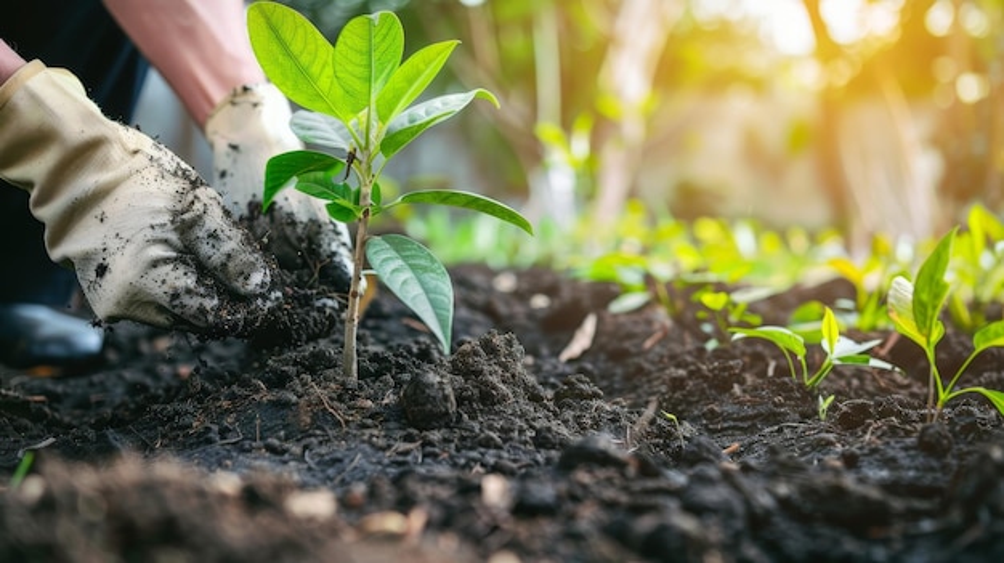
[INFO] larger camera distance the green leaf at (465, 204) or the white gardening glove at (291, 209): The white gardening glove
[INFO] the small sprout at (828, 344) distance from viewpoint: 77.1 cm
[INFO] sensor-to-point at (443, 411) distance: 69.0 cm
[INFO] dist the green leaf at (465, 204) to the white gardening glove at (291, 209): 18.4 cm
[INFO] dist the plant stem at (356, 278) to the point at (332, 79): 12.2 cm
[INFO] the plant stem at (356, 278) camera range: 71.9 cm
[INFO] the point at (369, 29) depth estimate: 66.4 cm
